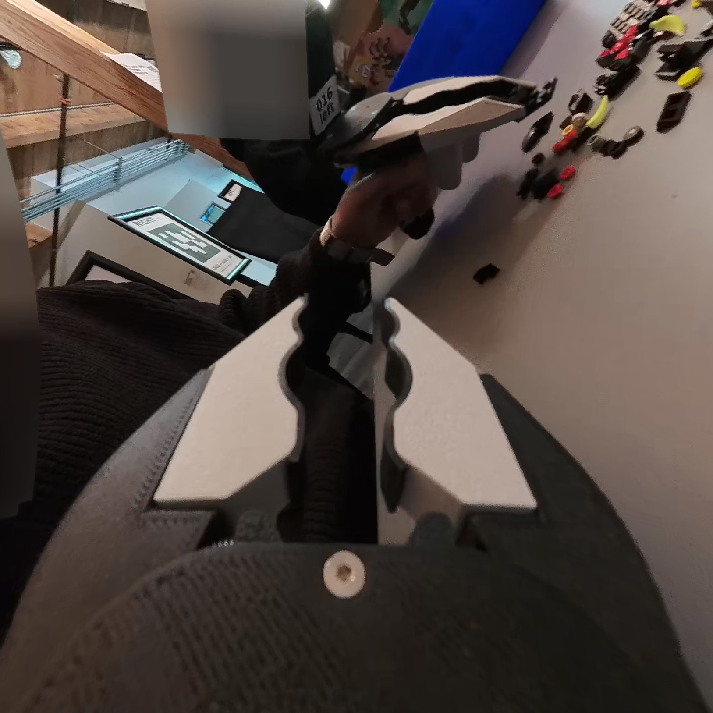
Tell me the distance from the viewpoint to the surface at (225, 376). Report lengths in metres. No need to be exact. About 0.09 metres.
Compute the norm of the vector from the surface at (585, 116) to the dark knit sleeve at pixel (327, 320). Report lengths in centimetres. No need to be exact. About 30 centimetres apart.
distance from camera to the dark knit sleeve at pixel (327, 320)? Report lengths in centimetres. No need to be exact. The depth is 42 centimetres.
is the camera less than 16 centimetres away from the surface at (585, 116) no
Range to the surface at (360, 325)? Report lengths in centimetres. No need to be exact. That's 101 centimetres.
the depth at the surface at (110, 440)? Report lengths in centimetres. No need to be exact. 24 centimetres.
